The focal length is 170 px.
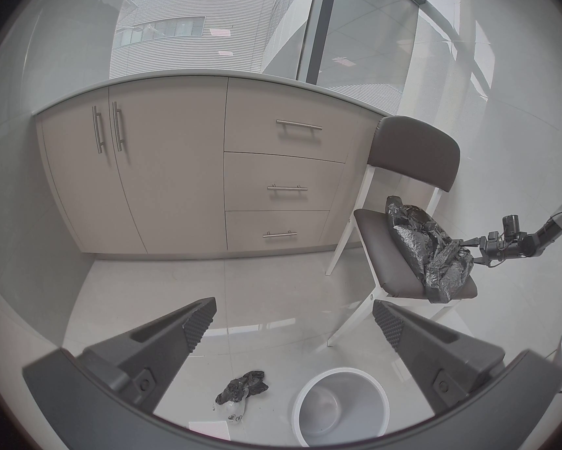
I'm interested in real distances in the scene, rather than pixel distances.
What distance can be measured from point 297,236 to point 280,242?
0.289 feet

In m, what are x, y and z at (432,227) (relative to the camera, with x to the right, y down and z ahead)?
(0.517, 0.014, 0.448)

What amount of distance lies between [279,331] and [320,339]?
0.170m

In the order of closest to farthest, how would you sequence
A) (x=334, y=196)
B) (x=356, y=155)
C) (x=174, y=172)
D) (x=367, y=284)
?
1. (x=174, y=172)
2. (x=356, y=155)
3. (x=334, y=196)
4. (x=367, y=284)

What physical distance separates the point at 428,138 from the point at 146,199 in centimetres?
102.2

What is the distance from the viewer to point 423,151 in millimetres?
442

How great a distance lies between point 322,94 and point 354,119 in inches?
5.96

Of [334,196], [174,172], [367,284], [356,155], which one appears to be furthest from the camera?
[367,284]

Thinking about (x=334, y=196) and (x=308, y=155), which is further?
(x=334, y=196)

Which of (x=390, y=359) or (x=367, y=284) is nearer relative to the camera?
(x=390, y=359)

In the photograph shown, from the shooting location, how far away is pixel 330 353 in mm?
549

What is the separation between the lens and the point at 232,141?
480 mm

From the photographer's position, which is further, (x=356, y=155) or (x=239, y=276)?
(x=239, y=276)

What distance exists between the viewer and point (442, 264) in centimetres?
31.3

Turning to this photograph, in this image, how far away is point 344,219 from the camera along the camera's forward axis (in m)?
0.808

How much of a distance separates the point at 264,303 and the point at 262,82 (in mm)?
805

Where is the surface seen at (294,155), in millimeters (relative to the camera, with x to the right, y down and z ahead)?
(46, -238, 552)

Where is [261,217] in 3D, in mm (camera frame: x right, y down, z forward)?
(-79, -31, 686)

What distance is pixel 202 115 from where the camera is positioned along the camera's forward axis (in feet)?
1.344

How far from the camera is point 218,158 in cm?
50.1

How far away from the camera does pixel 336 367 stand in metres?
0.507

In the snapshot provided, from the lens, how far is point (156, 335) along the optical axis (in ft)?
0.164

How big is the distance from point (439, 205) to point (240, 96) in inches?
48.96
